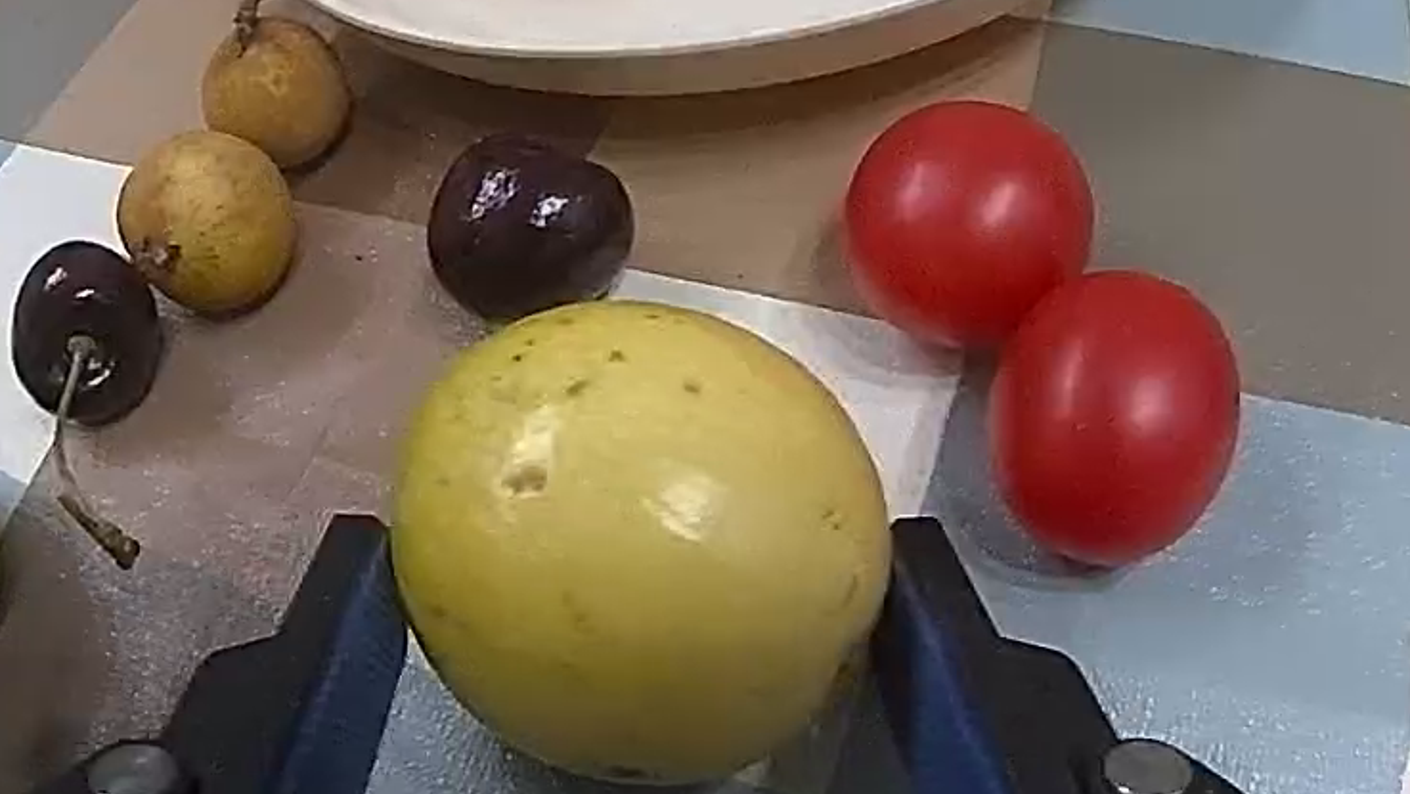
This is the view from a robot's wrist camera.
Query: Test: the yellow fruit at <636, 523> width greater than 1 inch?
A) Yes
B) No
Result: A)
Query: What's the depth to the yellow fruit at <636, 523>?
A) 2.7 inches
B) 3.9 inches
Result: B)
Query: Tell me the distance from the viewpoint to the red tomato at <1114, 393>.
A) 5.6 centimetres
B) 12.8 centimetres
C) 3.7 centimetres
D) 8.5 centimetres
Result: B)
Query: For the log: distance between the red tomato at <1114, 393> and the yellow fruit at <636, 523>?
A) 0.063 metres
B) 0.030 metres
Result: A)
